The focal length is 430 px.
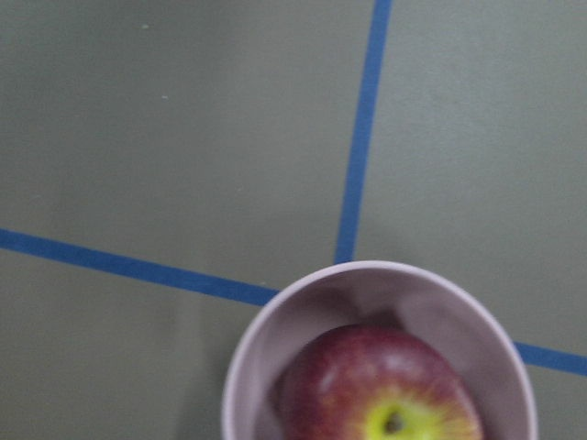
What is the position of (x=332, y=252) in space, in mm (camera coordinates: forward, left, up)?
(223, -20, -16)

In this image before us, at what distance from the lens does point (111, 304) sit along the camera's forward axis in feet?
0.701

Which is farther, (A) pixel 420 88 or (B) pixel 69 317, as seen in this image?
(A) pixel 420 88

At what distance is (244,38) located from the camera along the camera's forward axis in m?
0.239

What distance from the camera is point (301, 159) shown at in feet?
0.754

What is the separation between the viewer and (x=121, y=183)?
0.735 feet

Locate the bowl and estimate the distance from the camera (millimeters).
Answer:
(249, 340), 170 millimeters

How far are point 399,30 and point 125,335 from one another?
222 mm

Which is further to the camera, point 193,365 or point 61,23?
point 61,23

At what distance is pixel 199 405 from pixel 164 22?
20.6 centimetres

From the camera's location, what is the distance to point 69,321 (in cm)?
21.2

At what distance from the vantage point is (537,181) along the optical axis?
234 millimetres

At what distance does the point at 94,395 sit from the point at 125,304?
0.148 ft

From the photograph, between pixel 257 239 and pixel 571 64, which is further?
pixel 571 64

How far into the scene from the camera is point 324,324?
0.204 meters

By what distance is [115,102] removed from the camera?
0.230 meters

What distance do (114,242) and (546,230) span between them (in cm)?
23.0

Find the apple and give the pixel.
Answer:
(381, 390)

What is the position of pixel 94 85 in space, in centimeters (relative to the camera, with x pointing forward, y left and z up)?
(23.1, 10.8, 7.4)
